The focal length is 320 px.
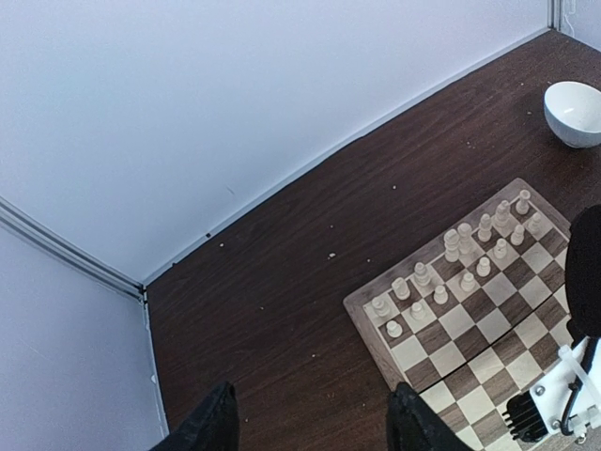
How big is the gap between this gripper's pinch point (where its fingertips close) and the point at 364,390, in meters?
0.280

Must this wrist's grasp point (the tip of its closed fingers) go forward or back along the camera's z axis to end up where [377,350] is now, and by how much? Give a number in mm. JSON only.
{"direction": "forward", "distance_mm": 235}

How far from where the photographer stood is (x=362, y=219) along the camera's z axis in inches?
17.97

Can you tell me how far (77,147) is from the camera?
383mm

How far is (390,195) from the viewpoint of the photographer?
0.456m

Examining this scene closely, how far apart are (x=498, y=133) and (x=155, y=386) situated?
2.398ft

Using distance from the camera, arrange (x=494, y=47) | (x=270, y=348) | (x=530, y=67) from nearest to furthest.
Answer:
(x=270, y=348)
(x=530, y=67)
(x=494, y=47)

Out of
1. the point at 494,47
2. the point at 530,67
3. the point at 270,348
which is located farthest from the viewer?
the point at 494,47

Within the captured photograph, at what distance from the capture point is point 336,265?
1.430 ft

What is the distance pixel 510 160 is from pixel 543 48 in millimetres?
372

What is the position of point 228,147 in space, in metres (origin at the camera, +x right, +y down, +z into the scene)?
(-0.133, -0.145, 0.499)

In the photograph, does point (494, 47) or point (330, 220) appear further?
point (494, 47)

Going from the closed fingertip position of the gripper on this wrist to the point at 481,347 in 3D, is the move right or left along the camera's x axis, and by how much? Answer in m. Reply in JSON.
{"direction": "right", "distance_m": 0.177}

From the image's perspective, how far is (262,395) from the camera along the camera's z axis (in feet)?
1.246

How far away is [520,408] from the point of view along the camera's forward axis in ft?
0.491

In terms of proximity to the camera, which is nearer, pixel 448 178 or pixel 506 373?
pixel 506 373

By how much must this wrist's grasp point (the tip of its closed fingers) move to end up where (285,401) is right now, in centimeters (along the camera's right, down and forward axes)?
(-3.1, 15.9, 27.1)

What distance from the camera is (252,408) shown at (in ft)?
1.231

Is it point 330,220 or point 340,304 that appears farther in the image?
point 330,220

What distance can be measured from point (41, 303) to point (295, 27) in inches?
22.80

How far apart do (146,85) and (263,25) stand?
186 mm

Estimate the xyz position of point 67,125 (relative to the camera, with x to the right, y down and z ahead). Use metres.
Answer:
(-0.356, -0.160, 0.352)

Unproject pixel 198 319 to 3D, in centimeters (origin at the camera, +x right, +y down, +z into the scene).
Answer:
(-18.3, 14.1, 48.8)

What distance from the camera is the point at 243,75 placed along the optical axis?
1.393ft

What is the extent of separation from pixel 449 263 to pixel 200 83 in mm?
415

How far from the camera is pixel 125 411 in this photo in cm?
40.2

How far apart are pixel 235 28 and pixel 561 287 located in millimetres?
522
